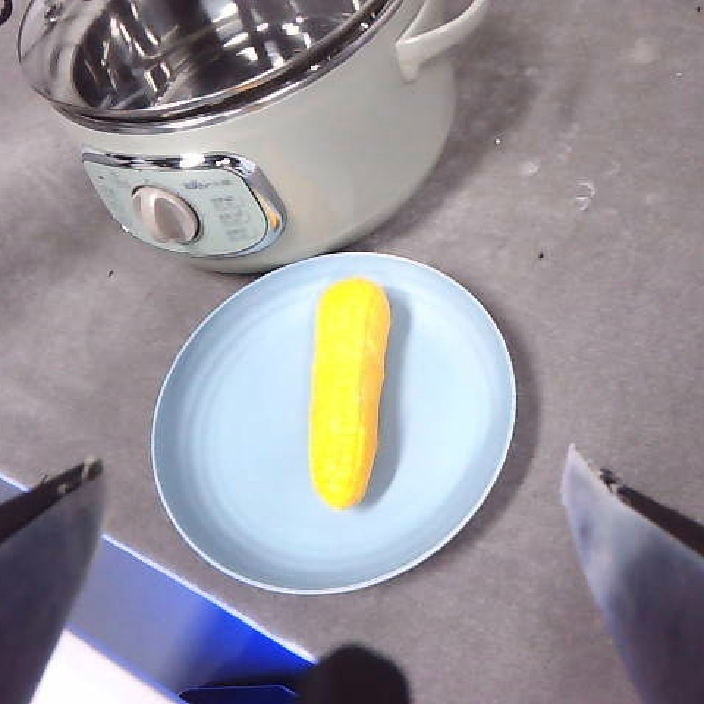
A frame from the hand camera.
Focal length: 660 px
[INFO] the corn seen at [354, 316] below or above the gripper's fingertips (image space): Above.
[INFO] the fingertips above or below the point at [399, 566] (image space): Above.
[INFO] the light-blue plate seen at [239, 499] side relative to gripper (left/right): Left.
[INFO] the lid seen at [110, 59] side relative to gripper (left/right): Left.
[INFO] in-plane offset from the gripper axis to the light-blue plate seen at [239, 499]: Left: 5.5 centimeters and down: 13.6 centimeters.
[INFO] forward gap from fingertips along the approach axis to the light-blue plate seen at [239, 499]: 19.4 centimeters.
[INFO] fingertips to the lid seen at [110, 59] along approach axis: 37.4 centimeters.
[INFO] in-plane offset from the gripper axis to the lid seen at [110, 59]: Left: 15.5 centimeters and up: 9.3 centimeters.
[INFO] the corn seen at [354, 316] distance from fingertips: 23.6 centimeters.
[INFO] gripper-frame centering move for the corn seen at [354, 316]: Right: 0.8 centimeters and down: 4.2 centimeters.
